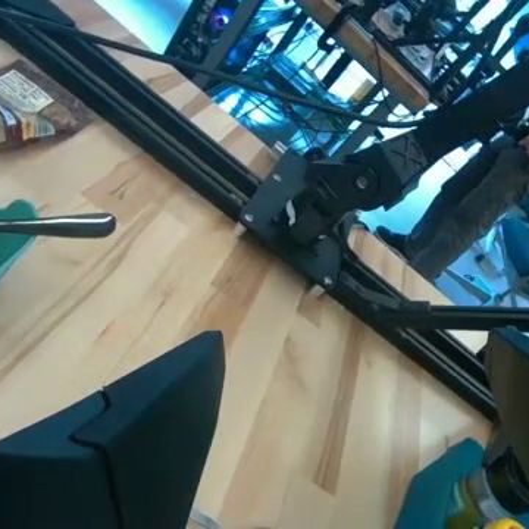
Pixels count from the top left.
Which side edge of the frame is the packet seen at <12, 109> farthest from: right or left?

Right.

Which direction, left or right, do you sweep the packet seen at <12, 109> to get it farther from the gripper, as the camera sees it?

Left.

